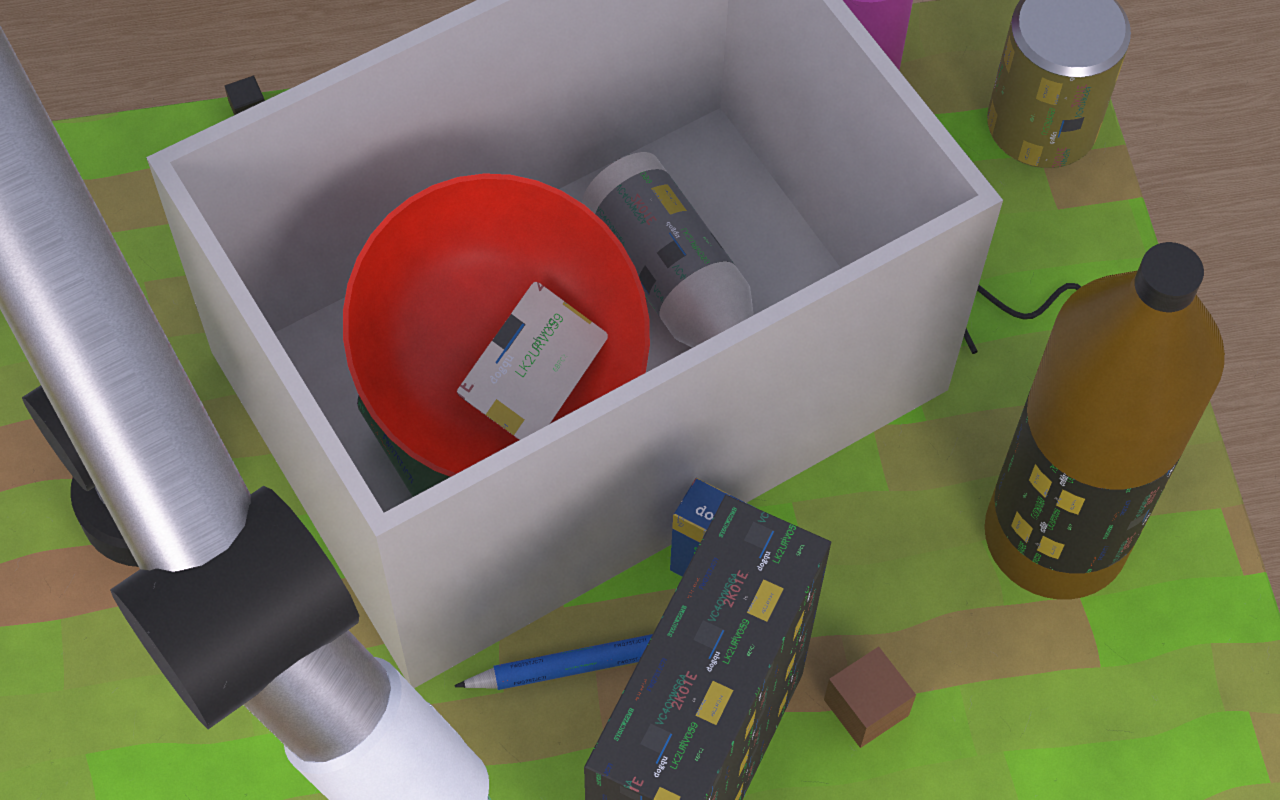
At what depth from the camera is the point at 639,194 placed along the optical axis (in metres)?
1.382

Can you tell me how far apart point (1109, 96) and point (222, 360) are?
580 mm

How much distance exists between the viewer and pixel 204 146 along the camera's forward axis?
1.204 metres

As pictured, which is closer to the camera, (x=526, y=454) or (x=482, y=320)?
(x=526, y=454)

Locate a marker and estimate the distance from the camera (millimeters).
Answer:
(560, 664), 1288 millimeters

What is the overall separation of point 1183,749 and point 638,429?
15.01 inches

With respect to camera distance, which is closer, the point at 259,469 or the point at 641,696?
the point at 641,696

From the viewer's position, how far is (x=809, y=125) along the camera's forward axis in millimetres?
1358

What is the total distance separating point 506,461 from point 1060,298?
1.510 ft

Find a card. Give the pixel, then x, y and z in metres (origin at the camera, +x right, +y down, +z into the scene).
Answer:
(532, 363), at (-0.062, -0.021, 1.278)

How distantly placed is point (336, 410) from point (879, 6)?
1.378 feet

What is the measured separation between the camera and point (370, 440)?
4.479ft

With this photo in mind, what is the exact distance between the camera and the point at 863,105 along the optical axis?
1273mm

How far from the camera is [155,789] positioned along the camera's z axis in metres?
1.266

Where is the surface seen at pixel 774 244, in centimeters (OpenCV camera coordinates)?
(8.6, -10.0, 143.3)

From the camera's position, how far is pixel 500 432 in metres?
1.288

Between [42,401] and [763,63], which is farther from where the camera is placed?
[763,63]

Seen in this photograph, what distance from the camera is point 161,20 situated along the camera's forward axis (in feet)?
8.514

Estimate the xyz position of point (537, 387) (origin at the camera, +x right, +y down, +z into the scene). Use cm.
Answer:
(-5.9, -0.7, 127.5)
